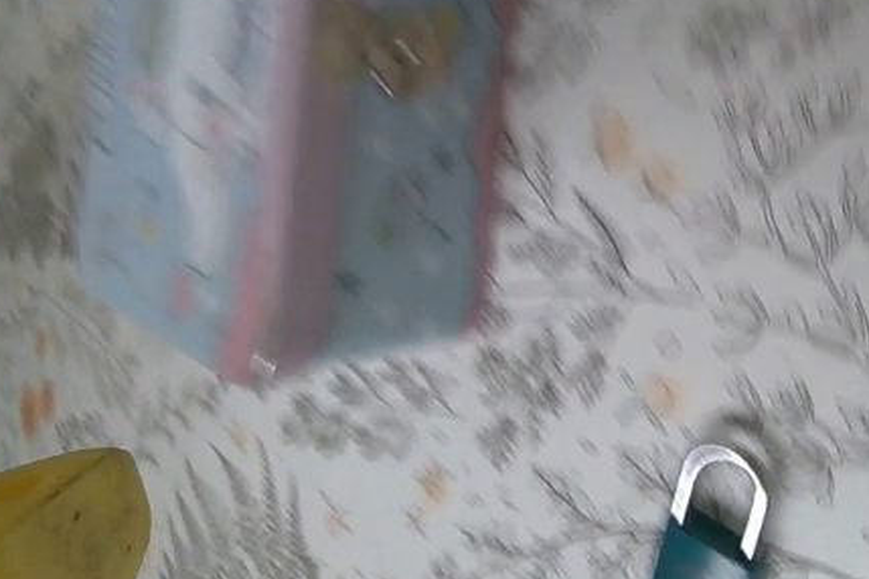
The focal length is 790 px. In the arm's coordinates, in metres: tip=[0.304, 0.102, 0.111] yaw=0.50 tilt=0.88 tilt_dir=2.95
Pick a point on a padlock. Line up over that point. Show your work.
Padlock: pixel (705, 573)
Spot straight below the gripper: (861, 369)
Gap right in the image: about -0.034 m
Gap up in the image: about -0.048 m
Image right, in the arm's axes = (cos(yaw), sin(yaw)) = (cos(0.50), sin(0.50)) = (0.878, 0.479)
Image up, in the arm's axes = (-sin(yaw), cos(yaw)) = (-0.479, 0.878)
Move = gap right * image right + gap up * image up = -0.034 * (0.878, 0.479) + (-0.048) * (-0.479, 0.878) = (-0.007, -0.058) m
Target = tip + move = (0.304, 0.102) + (-0.007, -0.058) = (0.297, 0.044) m
Length of the move = sqrt((-0.007)^2 + (-0.058)^2) = 0.058 m
Lined up before the move (within 0.02 m)? 0.058 >= 0.02, so no
